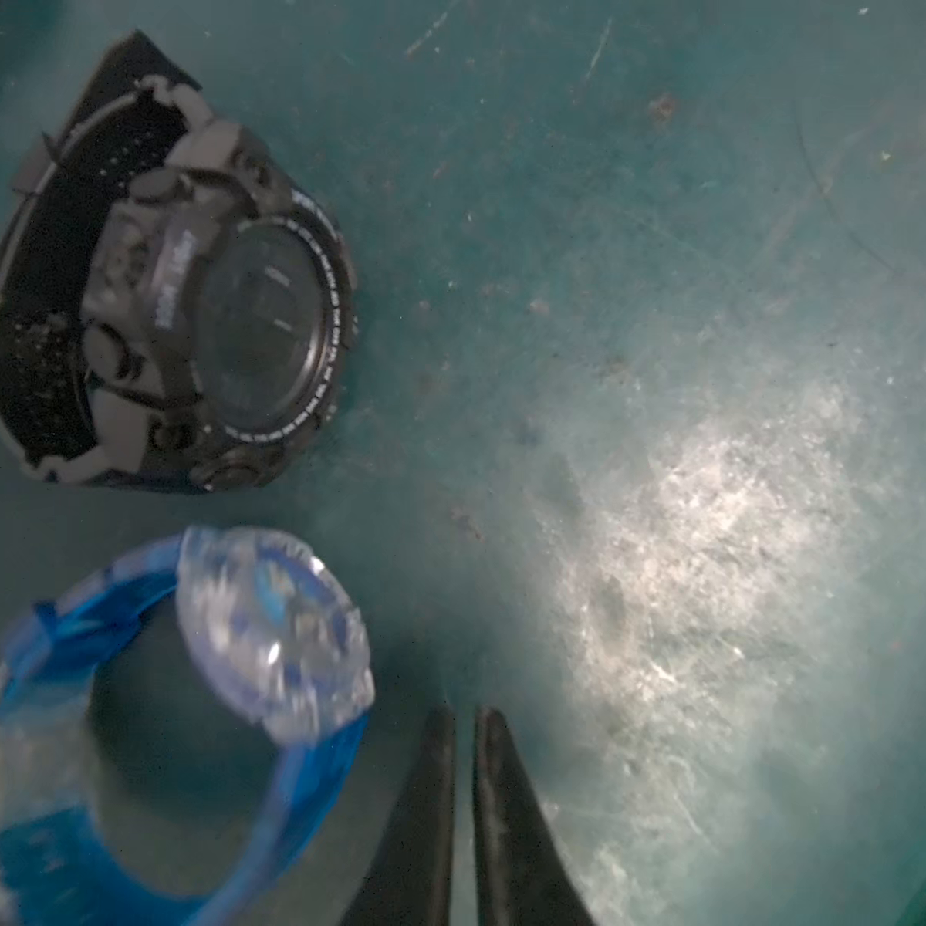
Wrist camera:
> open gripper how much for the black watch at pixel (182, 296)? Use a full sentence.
The physical width of the black watch at pixel (182, 296) comes out to 7.4 cm.
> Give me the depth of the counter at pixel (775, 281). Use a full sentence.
The range from the camera to the counter at pixel (775, 281) is 11.8 cm.
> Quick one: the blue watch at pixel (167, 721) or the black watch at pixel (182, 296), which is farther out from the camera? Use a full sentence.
Between the black watch at pixel (182, 296) and the blue watch at pixel (167, 721), the more distant from the lens is the blue watch.
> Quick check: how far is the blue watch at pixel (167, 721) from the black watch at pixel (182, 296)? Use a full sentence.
Going straight from the blue watch at pixel (167, 721) to the black watch at pixel (182, 296) covers 9.1 cm.
